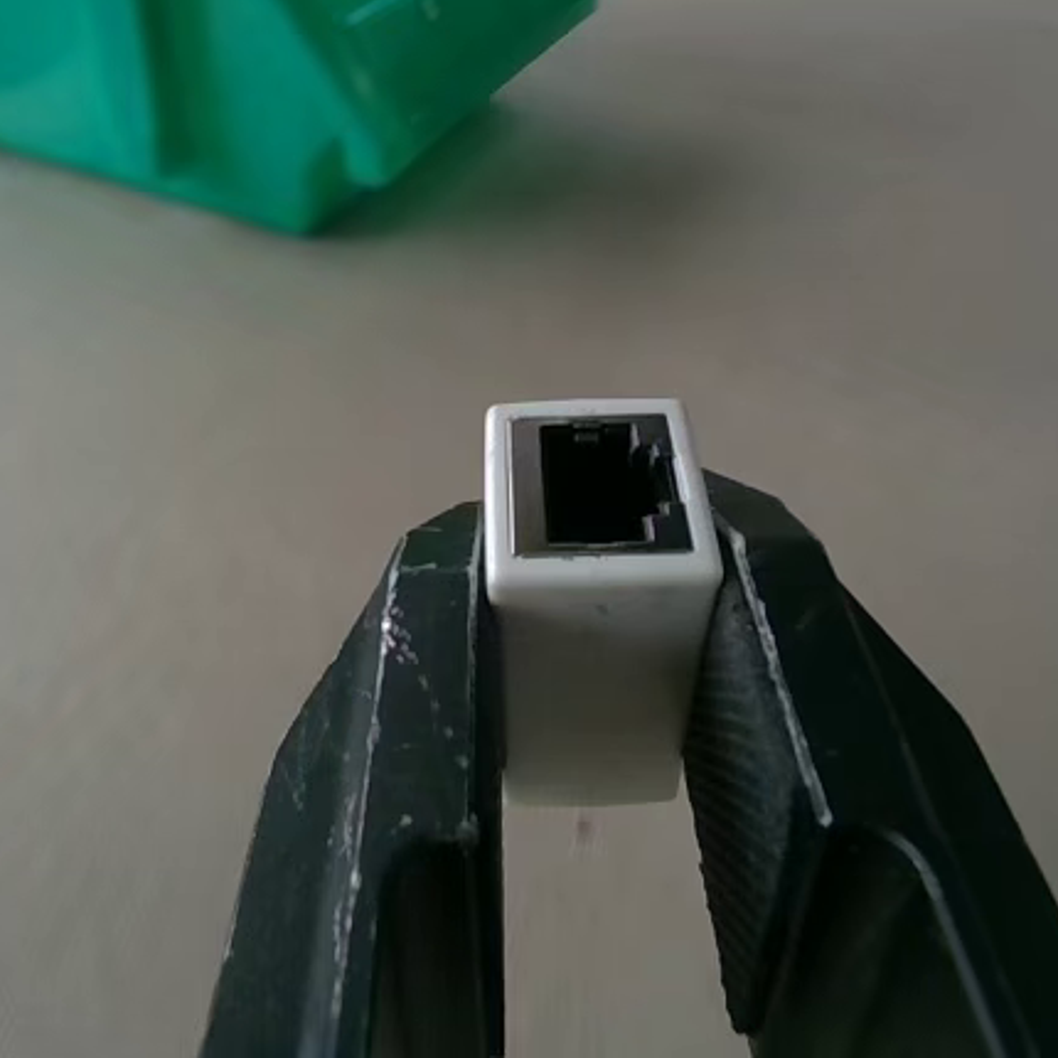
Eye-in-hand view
Along the camera's viewing axis, the white coupler is 7.3 centimetres out.
For the white coupler, the width is 1.7 centimetres.
The physical length of the white coupler comes to roughly 3.6 centimetres.
